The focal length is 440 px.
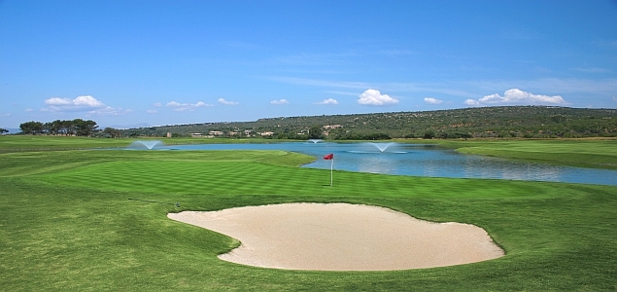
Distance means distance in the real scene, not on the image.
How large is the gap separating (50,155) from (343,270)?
55.4 m

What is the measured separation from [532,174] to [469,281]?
38.0 meters

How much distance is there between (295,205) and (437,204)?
6.12m

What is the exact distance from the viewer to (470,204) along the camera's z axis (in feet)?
62.5

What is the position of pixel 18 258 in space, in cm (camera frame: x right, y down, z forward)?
(-642, 249, 984)

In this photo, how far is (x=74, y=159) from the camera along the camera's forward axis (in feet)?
167

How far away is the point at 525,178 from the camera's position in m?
38.3

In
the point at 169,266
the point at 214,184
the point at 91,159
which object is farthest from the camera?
the point at 91,159

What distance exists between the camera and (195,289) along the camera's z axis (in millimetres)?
8086

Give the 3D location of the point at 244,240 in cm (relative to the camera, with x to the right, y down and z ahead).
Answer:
(-202, 298, 1398)

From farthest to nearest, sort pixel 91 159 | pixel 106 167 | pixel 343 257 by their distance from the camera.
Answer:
pixel 91 159 > pixel 106 167 > pixel 343 257

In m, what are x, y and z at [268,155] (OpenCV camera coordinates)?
(-5.66, 1.31, 63.12)

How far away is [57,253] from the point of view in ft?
33.8

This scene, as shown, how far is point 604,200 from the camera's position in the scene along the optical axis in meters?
20.5

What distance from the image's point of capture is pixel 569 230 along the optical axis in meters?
13.5

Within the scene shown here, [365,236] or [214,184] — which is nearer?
[365,236]

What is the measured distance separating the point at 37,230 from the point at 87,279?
511 centimetres

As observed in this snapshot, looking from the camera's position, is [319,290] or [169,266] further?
[169,266]

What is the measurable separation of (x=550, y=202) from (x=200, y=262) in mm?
16068

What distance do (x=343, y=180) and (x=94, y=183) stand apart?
49.3ft

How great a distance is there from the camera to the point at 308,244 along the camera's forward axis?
1350 centimetres

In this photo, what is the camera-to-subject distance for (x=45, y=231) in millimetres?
12352

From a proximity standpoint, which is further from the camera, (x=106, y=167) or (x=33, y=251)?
(x=106, y=167)
